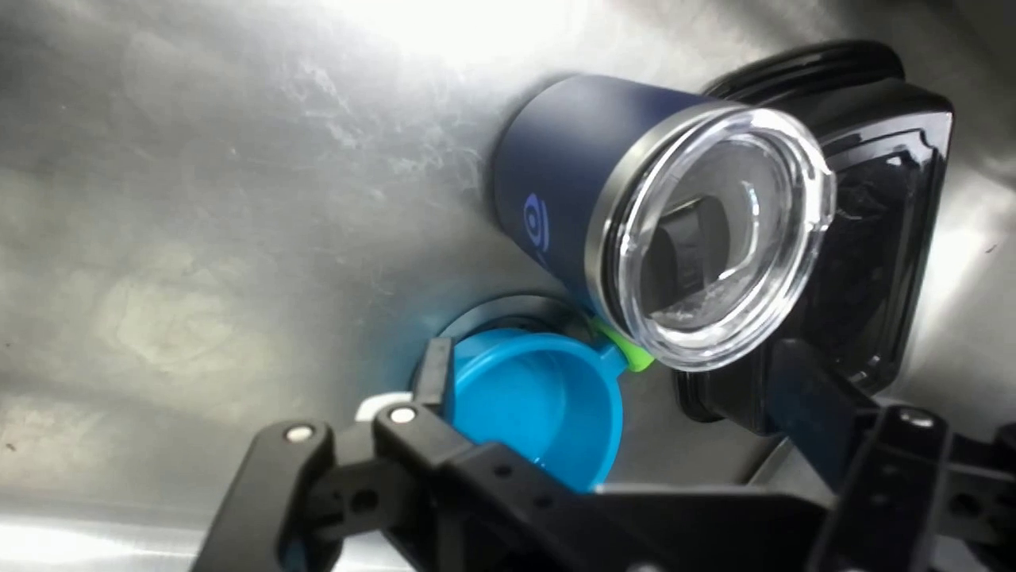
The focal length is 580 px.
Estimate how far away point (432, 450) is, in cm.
10.3
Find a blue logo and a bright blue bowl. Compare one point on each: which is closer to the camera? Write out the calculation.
Blue logo: at (534, 211), depth ≈ 21.9 cm
Bright blue bowl: at (537, 394), depth ≈ 32.6 cm
Depths: 21.9 < 32.6
Answer: blue logo
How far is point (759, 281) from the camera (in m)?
0.209
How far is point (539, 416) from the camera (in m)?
0.332
